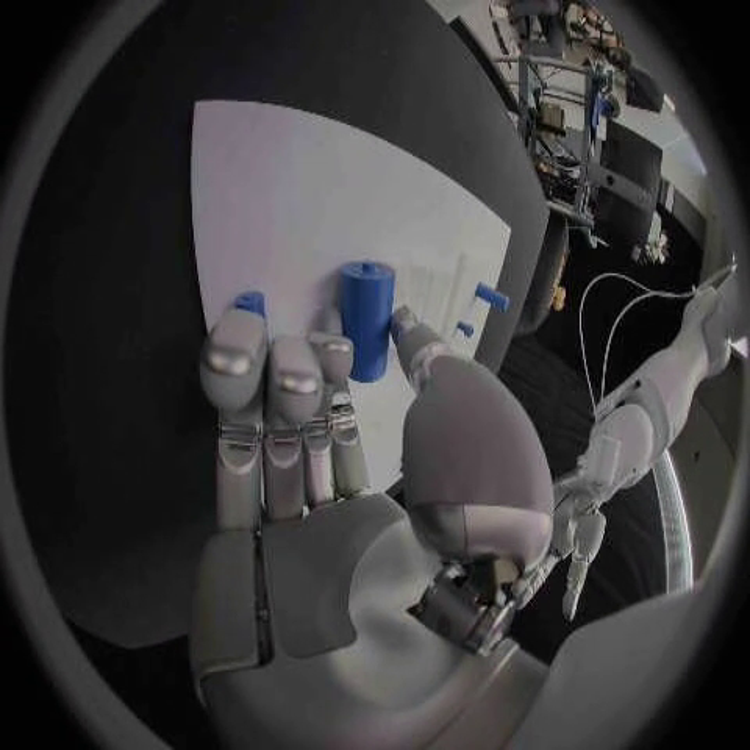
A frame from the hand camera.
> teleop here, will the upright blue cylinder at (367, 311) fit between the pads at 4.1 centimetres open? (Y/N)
Y.
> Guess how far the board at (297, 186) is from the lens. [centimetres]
8.4 centimetres.
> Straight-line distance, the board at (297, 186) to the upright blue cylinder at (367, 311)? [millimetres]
66 millimetres.
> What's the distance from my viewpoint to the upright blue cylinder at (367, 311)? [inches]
4.6 inches.
